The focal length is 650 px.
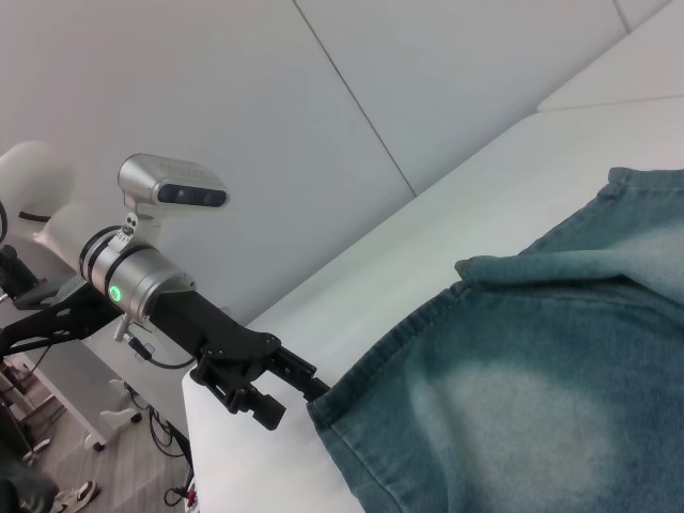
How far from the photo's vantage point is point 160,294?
0.544 meters

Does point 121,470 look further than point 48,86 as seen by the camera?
Yes

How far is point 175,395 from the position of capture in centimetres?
140.2

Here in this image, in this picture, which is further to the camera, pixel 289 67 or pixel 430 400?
pixel 289 67

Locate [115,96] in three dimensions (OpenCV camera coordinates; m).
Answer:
(-0.281, -0.195, 0.789)

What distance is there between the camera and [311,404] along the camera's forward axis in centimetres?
52.5

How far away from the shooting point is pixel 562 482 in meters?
0.326

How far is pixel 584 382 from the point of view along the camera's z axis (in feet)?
1.235

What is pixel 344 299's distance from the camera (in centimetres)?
73.6

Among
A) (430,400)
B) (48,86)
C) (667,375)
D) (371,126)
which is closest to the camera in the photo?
(667,375)

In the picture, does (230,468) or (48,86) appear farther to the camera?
(48,86)

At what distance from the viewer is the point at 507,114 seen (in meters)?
0.941

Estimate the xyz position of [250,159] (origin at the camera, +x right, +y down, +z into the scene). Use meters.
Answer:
(-0.130, -0.130, 0.856)

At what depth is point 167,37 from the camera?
79.0 cm

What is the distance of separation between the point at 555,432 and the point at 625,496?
6.2 cm

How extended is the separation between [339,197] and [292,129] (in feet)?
0.375

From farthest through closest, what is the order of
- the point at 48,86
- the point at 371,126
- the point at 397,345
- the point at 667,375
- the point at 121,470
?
the point at 121,470 → the point at 371,126 → the point at 48,86 → the point at 397,345 → the point at 667,375

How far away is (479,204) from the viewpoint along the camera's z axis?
0.737 metres

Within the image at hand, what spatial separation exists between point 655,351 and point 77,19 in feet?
2.314

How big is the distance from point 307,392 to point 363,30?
52.4cm

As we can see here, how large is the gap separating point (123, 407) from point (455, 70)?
7.788ft

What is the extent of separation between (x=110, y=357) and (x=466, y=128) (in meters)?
0.873

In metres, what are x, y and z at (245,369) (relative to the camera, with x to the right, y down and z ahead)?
(-0.082, 0.089, 0.516)
